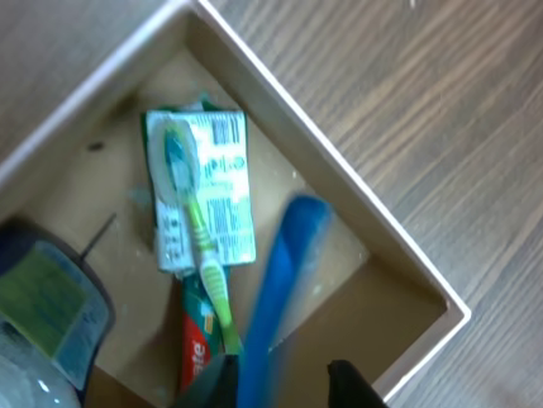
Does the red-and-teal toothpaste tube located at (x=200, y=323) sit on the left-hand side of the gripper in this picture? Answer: Yes
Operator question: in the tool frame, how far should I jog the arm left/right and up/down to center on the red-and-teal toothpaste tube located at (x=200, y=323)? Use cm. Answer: 4.8 cm left; 9.0 cm down
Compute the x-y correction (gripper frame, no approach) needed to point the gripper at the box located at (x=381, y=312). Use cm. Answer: 6.0 cm right; 7.7 cm down
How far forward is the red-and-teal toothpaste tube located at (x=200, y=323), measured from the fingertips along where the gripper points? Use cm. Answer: Roughly 13.0 cm
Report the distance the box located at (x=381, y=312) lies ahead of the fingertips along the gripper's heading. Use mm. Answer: Roughly 124 mm
